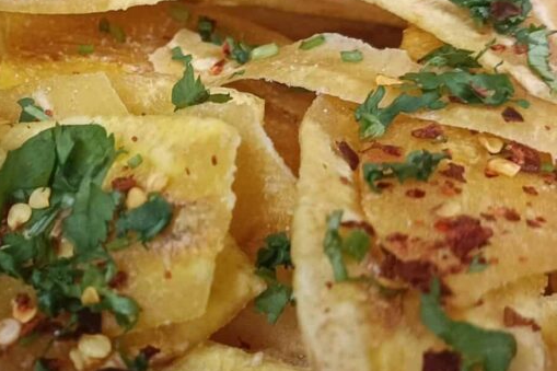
[request] Give me the range from the camera to the chopped cilantro leaf at (434,89). Answer in centimetres.
[reply] 28.2 cm from the camera.
[request] Estimate how far from the lens the spot at (92,351) is. Answer in centimetres.
[reply] It's about 26.0 cm away.
[request] So how far away from us is the spot at (49,233) in this picture in centimetres?
[reply] 27.4 cm or so.
